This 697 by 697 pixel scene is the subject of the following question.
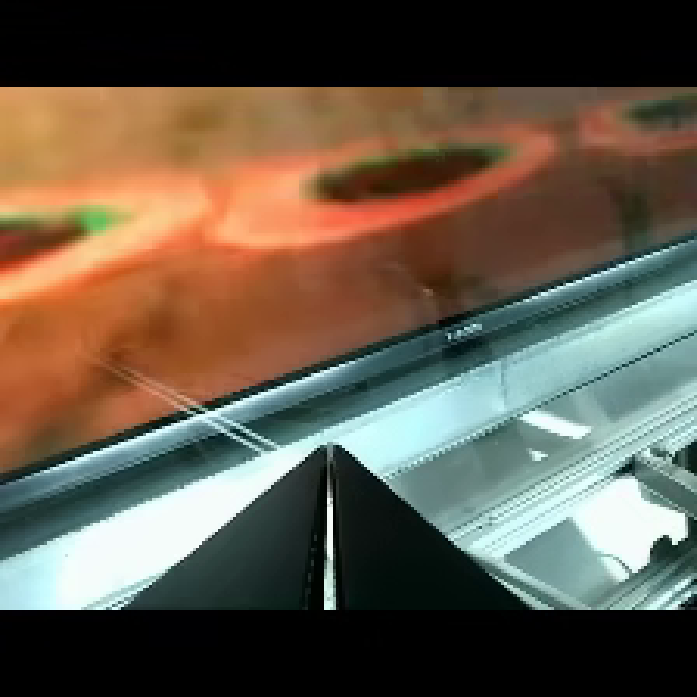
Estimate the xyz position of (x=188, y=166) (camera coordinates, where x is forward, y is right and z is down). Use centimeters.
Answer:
(33.5, -6.1, -8.7)

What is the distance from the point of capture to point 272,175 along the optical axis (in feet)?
1.18

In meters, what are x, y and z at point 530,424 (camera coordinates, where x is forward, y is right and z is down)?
(0.476, 0.131, 0.041)

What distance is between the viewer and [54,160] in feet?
1.00

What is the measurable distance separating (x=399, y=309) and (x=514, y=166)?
0.378 ft

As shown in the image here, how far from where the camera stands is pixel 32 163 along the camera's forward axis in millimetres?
300

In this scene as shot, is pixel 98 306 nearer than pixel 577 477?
Yes

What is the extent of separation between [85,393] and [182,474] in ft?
0.20

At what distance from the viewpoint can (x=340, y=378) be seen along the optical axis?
40.9cm

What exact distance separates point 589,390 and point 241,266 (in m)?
0.27

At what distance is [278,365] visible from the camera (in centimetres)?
38.5

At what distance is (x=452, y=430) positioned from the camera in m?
0.44

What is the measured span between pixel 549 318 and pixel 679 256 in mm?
150

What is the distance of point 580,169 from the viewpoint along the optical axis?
0.48m

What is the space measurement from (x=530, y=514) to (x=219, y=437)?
0.22 meters

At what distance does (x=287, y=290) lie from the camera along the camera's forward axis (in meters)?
0.38

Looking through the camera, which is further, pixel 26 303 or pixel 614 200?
pixel 614 200

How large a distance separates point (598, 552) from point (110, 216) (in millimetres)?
411

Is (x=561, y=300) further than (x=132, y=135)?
Yes

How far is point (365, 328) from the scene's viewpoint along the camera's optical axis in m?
0.41

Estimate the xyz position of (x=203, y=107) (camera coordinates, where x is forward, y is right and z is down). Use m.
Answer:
(0.333, -0.054, -0.113)
